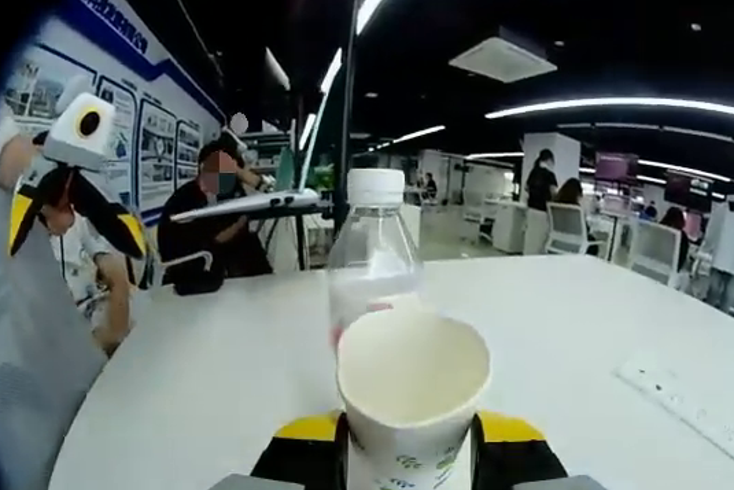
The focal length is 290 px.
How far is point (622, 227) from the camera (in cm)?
271.7
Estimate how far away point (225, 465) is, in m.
0.14
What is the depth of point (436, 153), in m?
5.42
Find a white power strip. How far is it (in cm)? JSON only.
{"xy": [642, 372], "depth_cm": 24.5}
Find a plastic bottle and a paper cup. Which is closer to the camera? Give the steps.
Plastic bottle: pixel (373, 265), depth: about 14.9 cm
Paper cup: pixel (410, 433), depth: about 7.6 cm
Comparison: 7.6 < 14.9
Closer to the camera: paper cup
